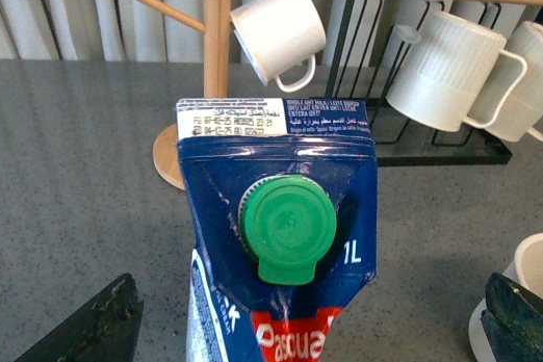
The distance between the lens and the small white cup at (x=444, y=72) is 39.0 cm.
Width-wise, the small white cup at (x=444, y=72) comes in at 10.7 cm.
